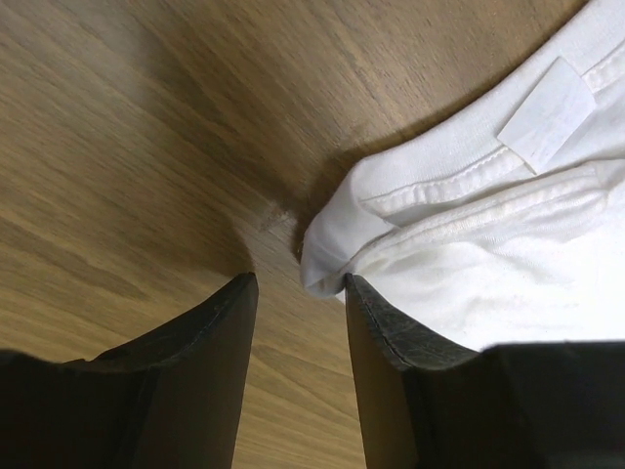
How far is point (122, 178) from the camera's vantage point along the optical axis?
0.392 feet

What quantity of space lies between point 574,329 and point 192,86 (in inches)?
9.07

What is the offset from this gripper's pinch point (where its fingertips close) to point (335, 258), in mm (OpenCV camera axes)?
(14, -9, 1)

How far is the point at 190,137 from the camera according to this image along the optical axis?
116 mm

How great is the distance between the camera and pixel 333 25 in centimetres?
10.5

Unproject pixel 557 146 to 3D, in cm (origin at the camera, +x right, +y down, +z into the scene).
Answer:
(8.6, -3.3, 13.4)

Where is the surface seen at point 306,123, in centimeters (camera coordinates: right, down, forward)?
(-0.3, -3.7, 12.0)

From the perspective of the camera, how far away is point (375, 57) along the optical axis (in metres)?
0.112

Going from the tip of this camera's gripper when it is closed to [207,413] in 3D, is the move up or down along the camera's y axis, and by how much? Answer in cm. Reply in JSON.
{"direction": "down", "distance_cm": 2.2}

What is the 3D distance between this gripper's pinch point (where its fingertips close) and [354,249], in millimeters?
24

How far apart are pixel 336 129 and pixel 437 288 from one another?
0.089m

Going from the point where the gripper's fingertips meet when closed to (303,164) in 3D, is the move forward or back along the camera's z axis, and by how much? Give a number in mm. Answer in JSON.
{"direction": "back", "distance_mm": 21}

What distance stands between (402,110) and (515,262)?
8.8 centimetres

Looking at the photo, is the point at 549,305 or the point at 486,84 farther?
the point at 549,305

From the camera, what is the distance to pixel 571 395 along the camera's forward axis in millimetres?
32

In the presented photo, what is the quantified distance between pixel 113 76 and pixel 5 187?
50 millimetres

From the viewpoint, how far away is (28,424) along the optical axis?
37mm

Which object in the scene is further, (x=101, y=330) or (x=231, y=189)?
(x=101, y=330)

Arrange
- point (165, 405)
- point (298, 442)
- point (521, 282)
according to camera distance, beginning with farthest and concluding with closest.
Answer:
point (298, 442)
point (521, 282)
point (165, 405)

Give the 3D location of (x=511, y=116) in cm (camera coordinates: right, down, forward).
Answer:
(6.6, -4.2, 12.8)

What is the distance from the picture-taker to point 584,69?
0.123 m

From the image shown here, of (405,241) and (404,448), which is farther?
(405,241)

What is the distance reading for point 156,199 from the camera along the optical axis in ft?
0.413

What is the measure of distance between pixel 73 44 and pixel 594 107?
16.3 centimetres

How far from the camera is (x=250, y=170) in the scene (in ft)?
0.413

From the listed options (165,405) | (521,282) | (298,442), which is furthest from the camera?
(298,442)
